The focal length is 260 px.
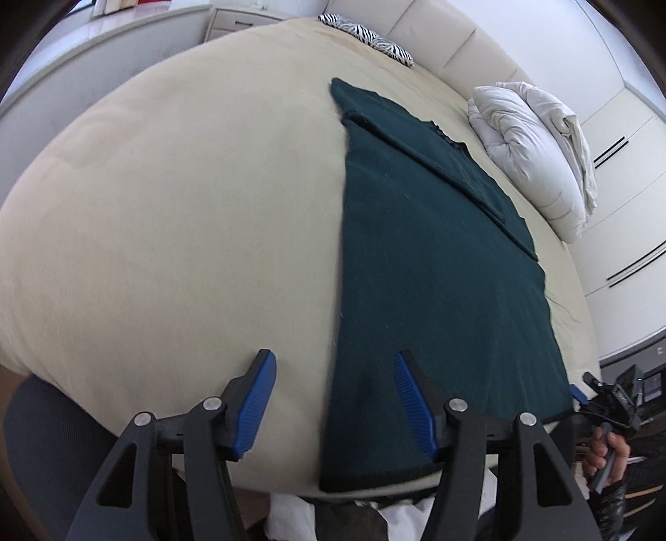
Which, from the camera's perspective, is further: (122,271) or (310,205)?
(310,205)

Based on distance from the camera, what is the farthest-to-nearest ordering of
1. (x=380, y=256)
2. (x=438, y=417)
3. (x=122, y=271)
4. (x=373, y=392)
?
(x=380, y=256) → (x=373, y=392) → (x=122, y=271) → (x=438, y=417)

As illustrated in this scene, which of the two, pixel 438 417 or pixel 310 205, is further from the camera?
pixel 310 205

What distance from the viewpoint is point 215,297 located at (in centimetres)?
12.2

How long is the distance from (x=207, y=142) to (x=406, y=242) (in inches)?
7.20

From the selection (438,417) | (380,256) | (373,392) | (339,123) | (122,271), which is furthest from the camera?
(339,123)

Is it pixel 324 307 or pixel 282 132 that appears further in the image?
pixel 282 132

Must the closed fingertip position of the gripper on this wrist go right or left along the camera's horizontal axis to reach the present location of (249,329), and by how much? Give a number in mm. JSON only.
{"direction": "left", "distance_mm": 43}

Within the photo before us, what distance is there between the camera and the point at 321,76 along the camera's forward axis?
1.066 ft

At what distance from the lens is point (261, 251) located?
147mm

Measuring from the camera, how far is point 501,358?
21.3 cm

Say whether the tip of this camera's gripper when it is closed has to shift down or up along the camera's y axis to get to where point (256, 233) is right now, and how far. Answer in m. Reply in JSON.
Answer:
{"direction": "up", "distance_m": 0.067}

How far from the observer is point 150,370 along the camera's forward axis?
91 mm

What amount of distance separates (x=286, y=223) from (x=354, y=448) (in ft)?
0.47

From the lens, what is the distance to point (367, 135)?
0.846ft

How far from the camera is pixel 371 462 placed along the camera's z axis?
0.12 m

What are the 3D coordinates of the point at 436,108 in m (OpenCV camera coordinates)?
(0.328, -0.574, 0.629)

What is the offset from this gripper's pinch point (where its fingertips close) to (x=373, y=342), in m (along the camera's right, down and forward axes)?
(0.024, 0.000, 0.024)

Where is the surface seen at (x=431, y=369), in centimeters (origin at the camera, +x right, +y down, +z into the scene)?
(6.9, 5.9, 16.7)

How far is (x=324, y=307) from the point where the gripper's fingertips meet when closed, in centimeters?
3.1

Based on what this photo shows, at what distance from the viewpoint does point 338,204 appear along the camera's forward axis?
0.638ft

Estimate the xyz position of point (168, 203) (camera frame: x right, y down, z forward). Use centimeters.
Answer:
(-10.2, -5.1, 12.8)

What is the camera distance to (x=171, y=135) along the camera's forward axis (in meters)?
0.15

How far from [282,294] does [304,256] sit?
0.03 m

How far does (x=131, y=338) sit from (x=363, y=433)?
0.432 ft

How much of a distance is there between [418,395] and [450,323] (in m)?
0.13

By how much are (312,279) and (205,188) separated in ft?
0.31
